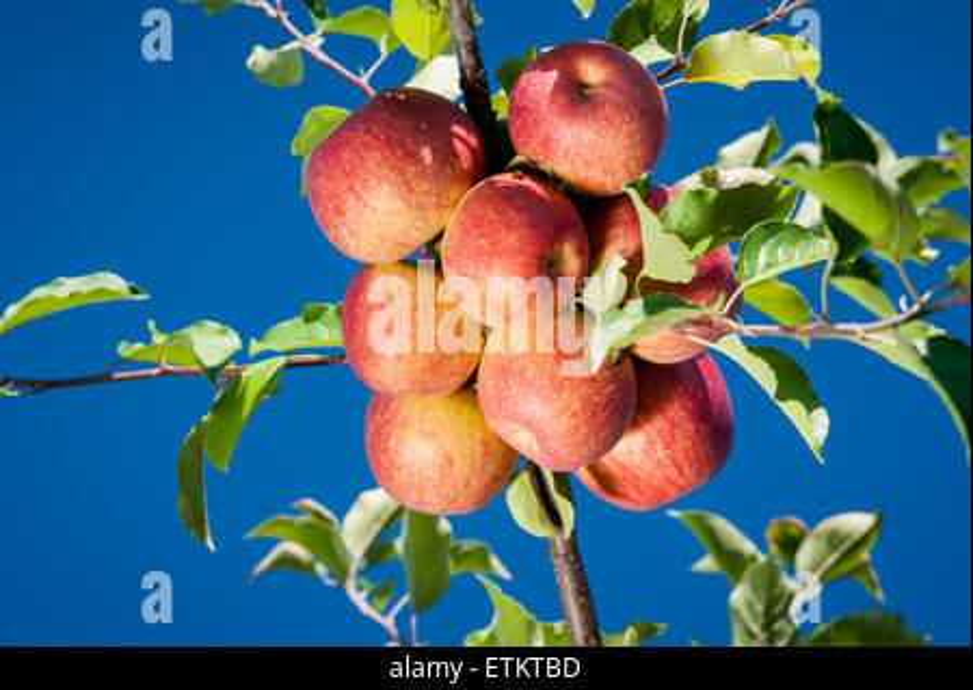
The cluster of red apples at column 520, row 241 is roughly 0.208 m across.
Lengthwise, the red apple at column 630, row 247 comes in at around 0.088 m.
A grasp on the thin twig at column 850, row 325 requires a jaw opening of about 0.006 m.
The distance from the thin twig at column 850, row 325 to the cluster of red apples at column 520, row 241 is 0.156 m.
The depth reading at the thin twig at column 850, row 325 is 0.612 m.
